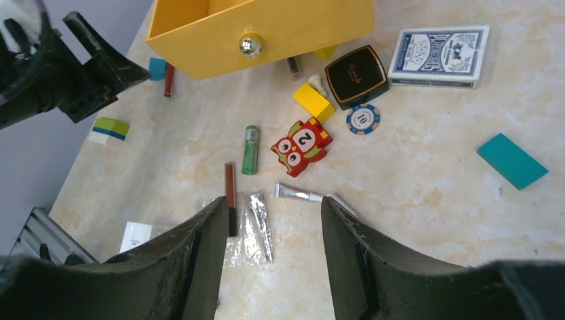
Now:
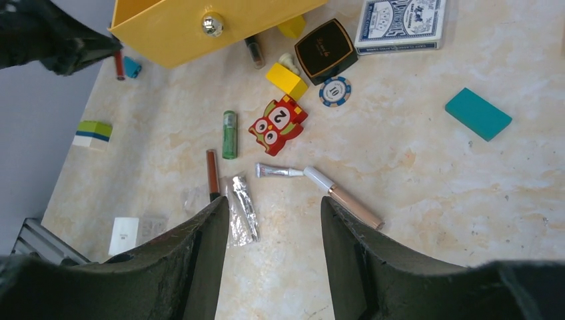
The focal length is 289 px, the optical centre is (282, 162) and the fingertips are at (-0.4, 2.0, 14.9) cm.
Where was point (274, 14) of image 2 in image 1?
[313, 40]
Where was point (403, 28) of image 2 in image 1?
[440, 64]
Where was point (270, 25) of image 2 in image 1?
[307, 50]
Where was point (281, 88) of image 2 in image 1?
[307, 109]
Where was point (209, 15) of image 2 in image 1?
[248, 36]
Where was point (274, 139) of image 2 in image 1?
[297, 161]
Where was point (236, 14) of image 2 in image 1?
[275, 37]
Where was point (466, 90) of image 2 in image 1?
[501, 135]
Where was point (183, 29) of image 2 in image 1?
[220, 47]
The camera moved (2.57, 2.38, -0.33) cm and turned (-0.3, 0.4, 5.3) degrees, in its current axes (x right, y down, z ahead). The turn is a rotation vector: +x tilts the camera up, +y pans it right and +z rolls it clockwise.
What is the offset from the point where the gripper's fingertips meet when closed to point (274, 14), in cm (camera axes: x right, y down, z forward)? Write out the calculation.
In image 1: (313, 40)
Lens distortion: small
With the camera's turn undone = (313, 40) rotated by (0.3, -0.4, -5.3) degrees = (300, 36)
Parallax in x = 300 − 274 = 26 px
Pixels from centre = 300 − 282 = 18 px
Depth = (focal length × move right − pixels from centre × move ahead) ÷ parallax = (289 × 2.57 − 18 × (-0.33)) ÷ 26 = (742.73 − (-5.94)) ÷ 26 = 748.67 ÷ 26 = 28.8 cm
Right of the camera = (x − centre x) × depth ÷ focal length = (274 − 282) × 28.8 ÷ 289 = -0.8 cm
Down from the camera = (y − centre y) × depth ÷ focal length = (14 − 162) × 28.8 ÷ 289 = -14.7 cm
Offset = (right, down, depth) − fingertips = (-0.8, -14.7, 28.8) − (-0.4, 2.0, 14.9) = (-0.4, -16.7, 13.9) cm
Between the fingers? no
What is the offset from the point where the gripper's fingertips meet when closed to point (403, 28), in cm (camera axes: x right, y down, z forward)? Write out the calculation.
In image 1: (440, 64)
Lens distortion: small
With the camera's turn undone = (440, 64) rotated by (0.3, -0.4, -5.3) degrees = (428, 49)
Parallax in x = 428 − 403 = 25 px
Pixels from centre = 428 − 282 = 146 px
Depth = (focal length × move right − pixels from centre × move ahead) ÷ parallax = (289 × 2.57 − 146 × (-0.33)) ÷ 25 = (742.73 − (-48.18)) ÷ 25 = 790.91 ÷ 25 = 31.6 cm
Right of the camera ≈ 13.3 cm
Down from the camera ≈ -14.8 cm
Offset = (right, down, depth) − fingertips = (13.3, -14.8, 31.6) − (-0.4, 2.0, 14.9) = (13.7, -16.8, 16.7) cm
Between the fingers? no
